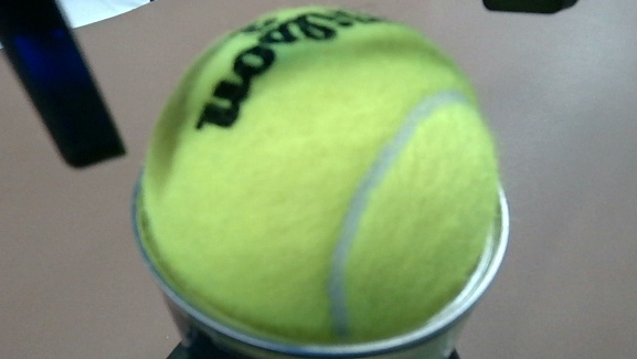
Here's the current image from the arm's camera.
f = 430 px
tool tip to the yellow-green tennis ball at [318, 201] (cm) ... 11.8
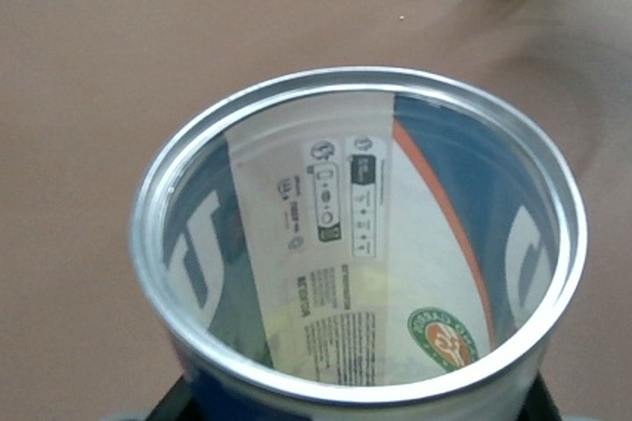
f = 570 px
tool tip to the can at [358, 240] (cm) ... 4.8
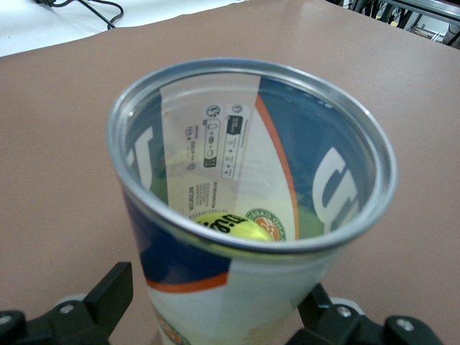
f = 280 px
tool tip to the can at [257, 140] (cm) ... 9.0
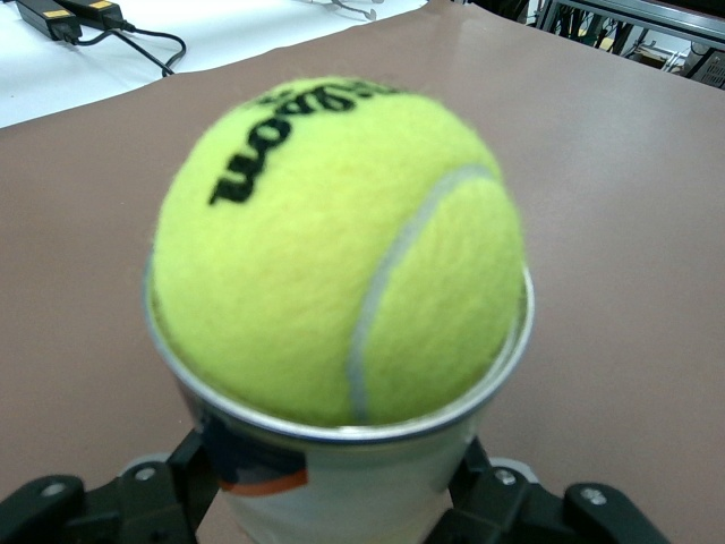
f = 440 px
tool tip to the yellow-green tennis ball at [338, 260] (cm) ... 12.1
